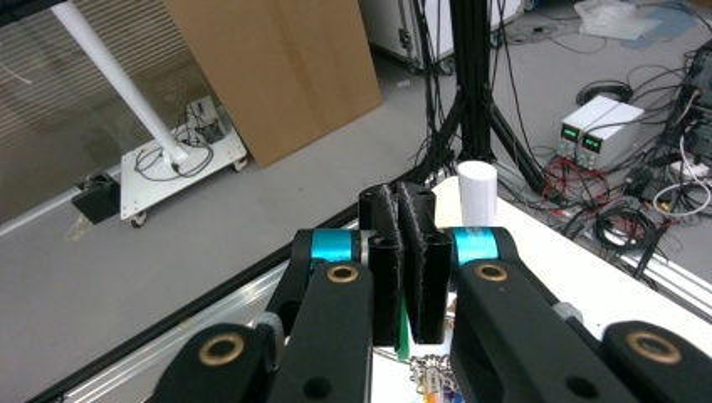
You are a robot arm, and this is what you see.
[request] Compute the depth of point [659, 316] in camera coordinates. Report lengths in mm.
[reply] 372 mm from the camera.
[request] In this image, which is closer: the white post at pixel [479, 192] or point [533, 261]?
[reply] The white post at pixel [479, 192] is nearer.
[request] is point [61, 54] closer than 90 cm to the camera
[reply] no
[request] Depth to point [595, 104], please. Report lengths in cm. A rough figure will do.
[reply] The depth is 130 cm.
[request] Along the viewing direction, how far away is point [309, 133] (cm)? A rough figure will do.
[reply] I'd say 185 cm.
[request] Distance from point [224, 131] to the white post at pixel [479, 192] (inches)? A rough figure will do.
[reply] About 79 in, straight-line.
